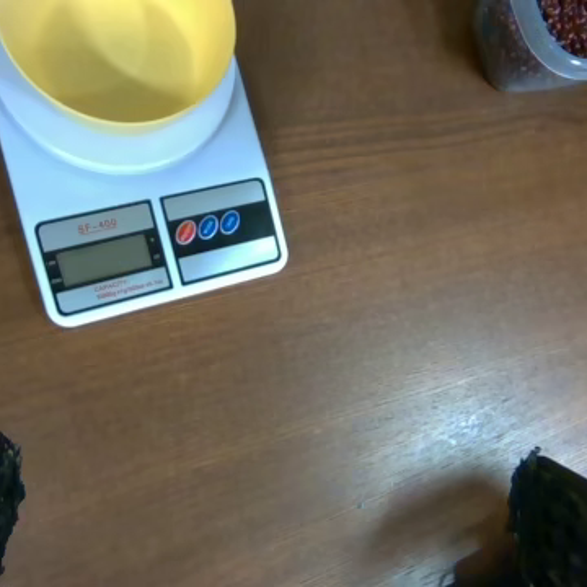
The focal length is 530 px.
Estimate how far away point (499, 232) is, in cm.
42.2
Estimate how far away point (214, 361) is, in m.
0.345
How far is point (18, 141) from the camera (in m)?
0.303
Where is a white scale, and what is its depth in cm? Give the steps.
Location: (149, 206)
Edge pixels: (10, 176), (249, 113)
Apparent size = √((249 − 10)² + (176 − 113)²) = 247 px
True size ≈ 15.0 cm
Depth = focal length × true size / apparent size = 530 × 15.0 / 247 = 32.2 cm
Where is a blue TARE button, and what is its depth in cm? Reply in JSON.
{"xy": [211, 225], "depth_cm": 33.3}
